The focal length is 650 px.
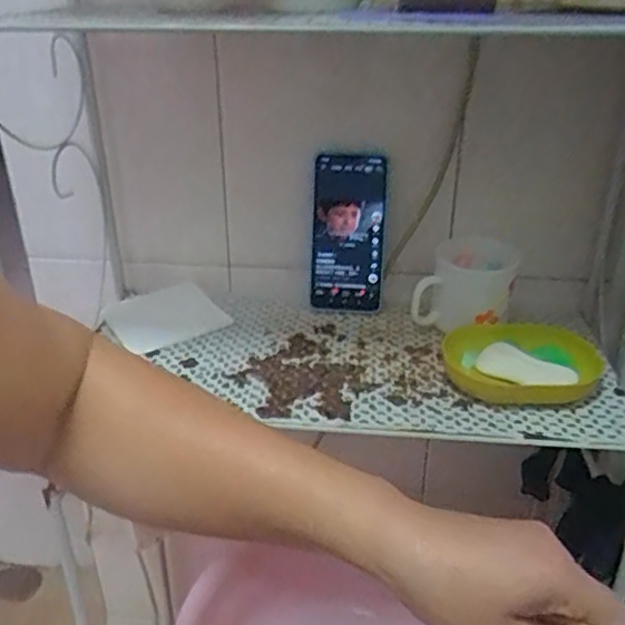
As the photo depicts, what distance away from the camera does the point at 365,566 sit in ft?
1.051

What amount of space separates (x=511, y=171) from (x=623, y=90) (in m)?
0.242

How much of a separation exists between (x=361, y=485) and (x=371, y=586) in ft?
1.914

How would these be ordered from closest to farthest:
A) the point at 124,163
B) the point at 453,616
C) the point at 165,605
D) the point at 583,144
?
1. the point at 453,616
2. the point at 583,144
3. the point at 124,163
4. the point at 165,605

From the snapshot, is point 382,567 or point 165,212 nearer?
point 382,567

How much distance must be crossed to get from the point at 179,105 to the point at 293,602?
63.9 cm

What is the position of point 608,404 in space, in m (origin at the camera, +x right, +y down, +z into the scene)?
(0.253, 0.079, 0.556)

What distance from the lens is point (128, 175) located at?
728 mm

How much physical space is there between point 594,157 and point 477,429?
0.249m

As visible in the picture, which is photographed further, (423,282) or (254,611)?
(254,611)

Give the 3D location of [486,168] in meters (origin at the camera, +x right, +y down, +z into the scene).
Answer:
(0.188, -0.156, 0.700)

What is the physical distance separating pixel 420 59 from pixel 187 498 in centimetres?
46.5

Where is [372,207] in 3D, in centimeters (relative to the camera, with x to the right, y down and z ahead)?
(6.3, -11.0, 67.8)

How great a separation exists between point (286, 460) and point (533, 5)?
0.354 metres

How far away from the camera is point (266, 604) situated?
85.3 cm

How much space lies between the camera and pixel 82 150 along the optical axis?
0.658 metres

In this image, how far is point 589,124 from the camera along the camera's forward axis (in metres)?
0.507

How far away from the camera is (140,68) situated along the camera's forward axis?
2.227 feet

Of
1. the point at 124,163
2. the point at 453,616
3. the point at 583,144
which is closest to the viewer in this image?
the point at 453,616

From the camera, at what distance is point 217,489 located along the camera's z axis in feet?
1.103

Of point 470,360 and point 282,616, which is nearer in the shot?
point 470,360

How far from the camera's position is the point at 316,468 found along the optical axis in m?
0.340

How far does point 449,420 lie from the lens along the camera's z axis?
1.800 feet
